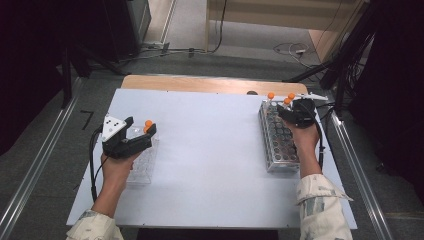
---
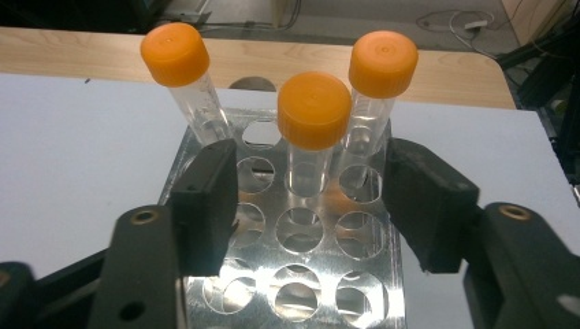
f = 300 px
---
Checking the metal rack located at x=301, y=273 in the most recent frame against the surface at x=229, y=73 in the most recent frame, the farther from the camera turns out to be the surface at x=229, y=73 in the most recent frame.
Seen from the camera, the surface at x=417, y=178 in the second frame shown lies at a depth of 3 in.
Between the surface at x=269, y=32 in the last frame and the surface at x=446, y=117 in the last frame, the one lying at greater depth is the surface at x=269, y=32 in the last frame.
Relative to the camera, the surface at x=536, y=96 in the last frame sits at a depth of 45 in.
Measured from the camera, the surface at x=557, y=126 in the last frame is 44 in away.
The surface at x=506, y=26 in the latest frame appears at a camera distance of 58 in.
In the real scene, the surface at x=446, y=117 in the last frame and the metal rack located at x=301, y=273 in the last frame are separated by 8 in, point to point.
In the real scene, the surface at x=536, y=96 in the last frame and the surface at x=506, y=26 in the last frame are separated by 22 in, point to point.
